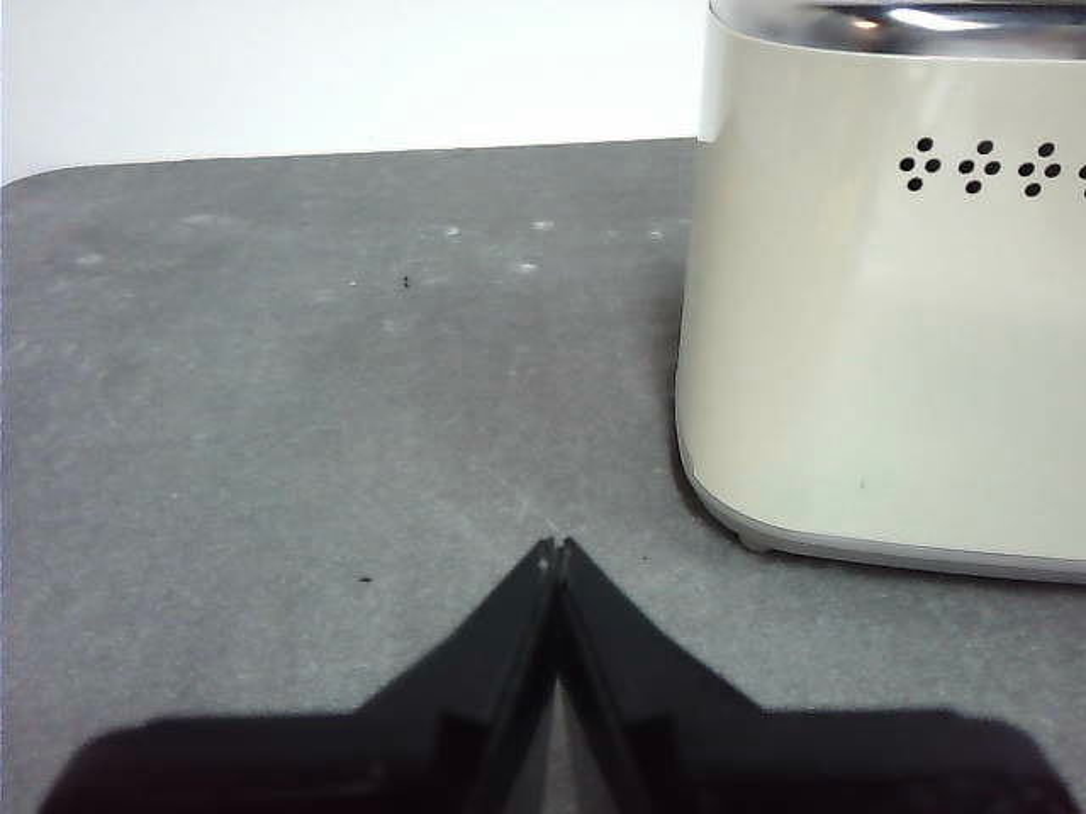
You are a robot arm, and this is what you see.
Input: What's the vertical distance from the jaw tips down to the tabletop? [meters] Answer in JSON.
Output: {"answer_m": 0.106}
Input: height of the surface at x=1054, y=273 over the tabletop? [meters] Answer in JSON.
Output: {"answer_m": 0.119}
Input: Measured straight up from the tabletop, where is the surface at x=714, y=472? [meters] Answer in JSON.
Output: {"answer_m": 0.033}
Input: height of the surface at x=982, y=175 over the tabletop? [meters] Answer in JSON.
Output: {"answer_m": 0.143}
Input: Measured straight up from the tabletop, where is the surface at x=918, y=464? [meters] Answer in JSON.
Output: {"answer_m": 0.057}
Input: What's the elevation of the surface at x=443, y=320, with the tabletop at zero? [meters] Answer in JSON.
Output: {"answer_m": 0.000}
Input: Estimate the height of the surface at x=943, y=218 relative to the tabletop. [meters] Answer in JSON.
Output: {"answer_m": 0.132}
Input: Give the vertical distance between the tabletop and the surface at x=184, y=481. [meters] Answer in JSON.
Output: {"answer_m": 0.000}
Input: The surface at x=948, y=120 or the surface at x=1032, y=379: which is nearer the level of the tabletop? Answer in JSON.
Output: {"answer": "surface at x=1032, y=379"}
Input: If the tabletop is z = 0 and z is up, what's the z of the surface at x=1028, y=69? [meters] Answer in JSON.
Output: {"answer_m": 0.166}
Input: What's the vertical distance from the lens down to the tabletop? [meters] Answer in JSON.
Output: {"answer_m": 0.204}
